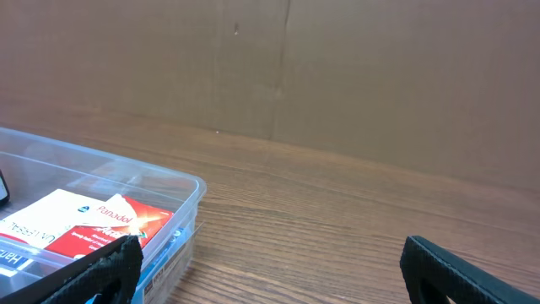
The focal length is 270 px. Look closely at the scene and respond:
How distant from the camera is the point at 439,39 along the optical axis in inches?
19.29

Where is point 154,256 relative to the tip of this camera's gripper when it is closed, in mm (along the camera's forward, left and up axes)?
(126, 91, -51)

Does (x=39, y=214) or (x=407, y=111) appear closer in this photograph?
(x=39, y=214)

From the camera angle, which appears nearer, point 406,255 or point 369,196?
point 406,255

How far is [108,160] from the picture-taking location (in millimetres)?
307

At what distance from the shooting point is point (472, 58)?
1.613 feet

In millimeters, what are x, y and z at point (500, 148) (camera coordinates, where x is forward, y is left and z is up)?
(544, -468, 5)

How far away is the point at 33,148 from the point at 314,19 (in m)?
0.49

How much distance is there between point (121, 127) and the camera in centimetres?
61.0

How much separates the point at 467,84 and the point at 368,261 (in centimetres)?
39.9

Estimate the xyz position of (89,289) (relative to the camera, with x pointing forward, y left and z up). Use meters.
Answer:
(0.070, 0.046, -0.036)

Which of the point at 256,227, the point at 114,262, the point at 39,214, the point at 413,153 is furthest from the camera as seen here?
the point at 413,153

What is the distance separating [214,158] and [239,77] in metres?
0.19

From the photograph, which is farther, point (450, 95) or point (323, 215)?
point (450, 95)

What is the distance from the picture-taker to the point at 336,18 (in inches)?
20.04

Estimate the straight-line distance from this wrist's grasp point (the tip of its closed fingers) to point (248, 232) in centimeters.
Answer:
28.0

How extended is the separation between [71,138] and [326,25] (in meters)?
0.54

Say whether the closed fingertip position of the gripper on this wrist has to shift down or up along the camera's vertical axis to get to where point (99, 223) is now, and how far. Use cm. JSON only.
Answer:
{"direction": "down", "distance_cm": 3.2}

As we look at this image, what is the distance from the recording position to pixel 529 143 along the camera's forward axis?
52.9cm

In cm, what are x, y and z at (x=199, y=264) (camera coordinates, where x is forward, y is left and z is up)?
(30.8, 7.7, -12.9)

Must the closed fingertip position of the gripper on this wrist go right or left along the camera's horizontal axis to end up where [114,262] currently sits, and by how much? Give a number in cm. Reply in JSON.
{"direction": "left", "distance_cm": 4.5}

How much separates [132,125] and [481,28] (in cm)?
72.1

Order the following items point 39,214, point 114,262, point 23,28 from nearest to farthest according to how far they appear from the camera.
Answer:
point 114,262
point 39,214
point 23,28

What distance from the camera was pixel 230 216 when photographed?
38.7cm

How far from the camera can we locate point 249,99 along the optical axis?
2.003ft

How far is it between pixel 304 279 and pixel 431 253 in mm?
257

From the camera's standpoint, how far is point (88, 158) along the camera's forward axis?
0.32 meters
